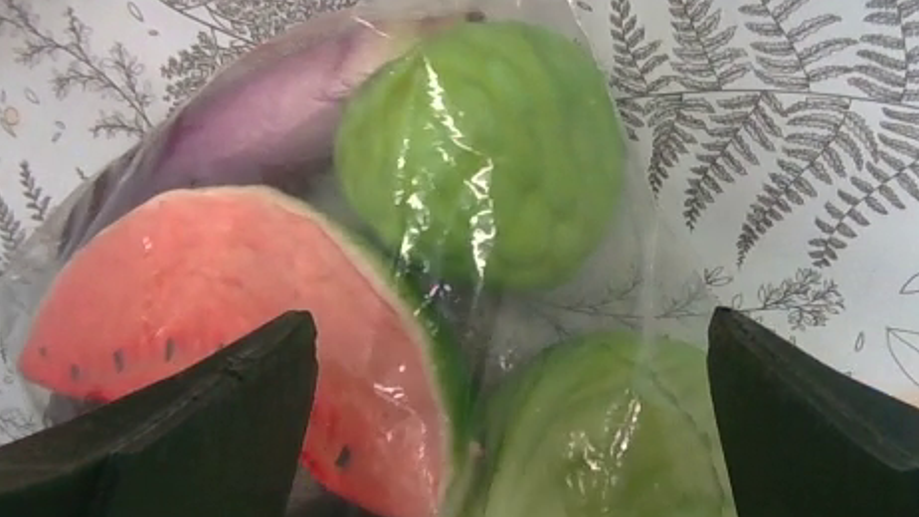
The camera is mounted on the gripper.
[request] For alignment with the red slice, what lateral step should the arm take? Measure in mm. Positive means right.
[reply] -84
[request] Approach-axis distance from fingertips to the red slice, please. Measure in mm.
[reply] 43
